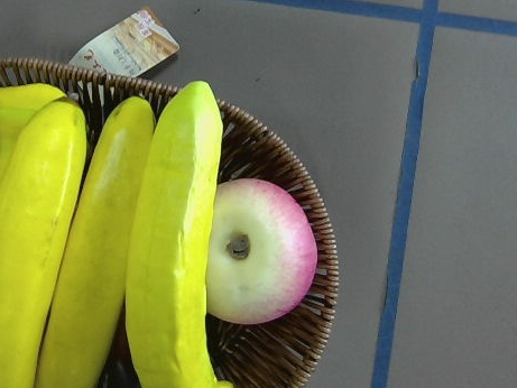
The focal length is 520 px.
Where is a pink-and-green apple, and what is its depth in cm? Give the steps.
Location: (264, 247)
Opposite edges: (256, 323), (270, 182)
Apparent size = √((270 - 256)² + (323 - 182)²) = 142 px
True size ≈ 7.7 cm
Distance = focal length × true size / apparent size = 520 × 7.7 / 142 = 28.2 cm
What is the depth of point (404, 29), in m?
0.357
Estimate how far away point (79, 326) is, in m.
0.259
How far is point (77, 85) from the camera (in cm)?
32.7
